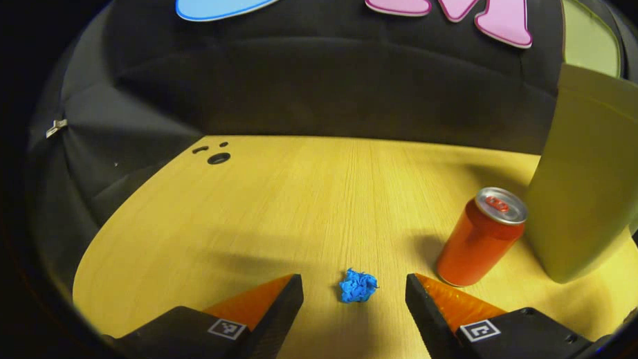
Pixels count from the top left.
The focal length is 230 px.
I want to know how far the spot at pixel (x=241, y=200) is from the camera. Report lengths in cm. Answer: 32.2cm
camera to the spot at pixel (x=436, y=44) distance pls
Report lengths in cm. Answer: 29.3cm
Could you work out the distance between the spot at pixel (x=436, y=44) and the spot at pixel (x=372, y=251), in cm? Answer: 41.0cm
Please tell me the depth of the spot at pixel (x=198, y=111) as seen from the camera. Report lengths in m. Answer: 0.463m
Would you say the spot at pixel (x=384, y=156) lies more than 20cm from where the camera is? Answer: Yes
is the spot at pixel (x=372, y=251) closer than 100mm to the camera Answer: No
